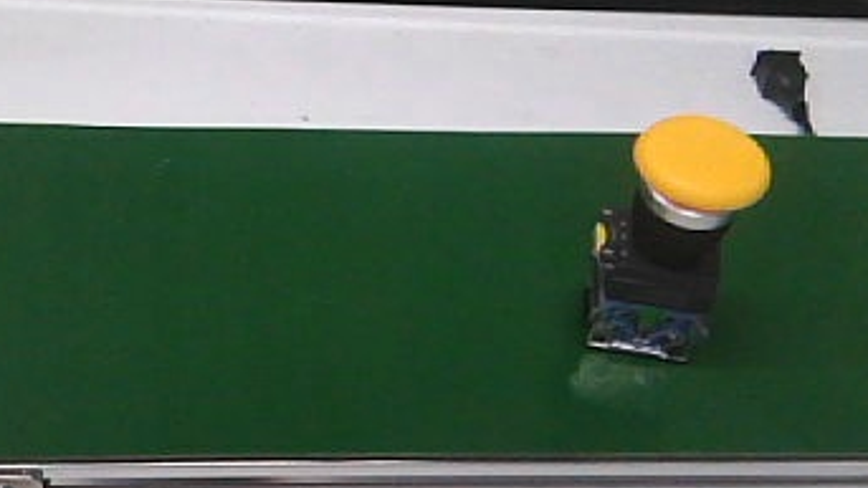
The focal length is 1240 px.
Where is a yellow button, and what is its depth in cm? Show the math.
Position in the image: (699, 163)
Opposite edges: (636, 141), (768, 185)
Apparent size = sqrt((768 - 636)^2 + (185 - 141)^2) = 139 px
Actual size: about 3.9 cm
Depth = focal length * actual size / apparent size = 1240 * 3.9 / 139 = 34.8 cm
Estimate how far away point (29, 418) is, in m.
0.366
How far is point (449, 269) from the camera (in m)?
0.418
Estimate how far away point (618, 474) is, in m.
0.373
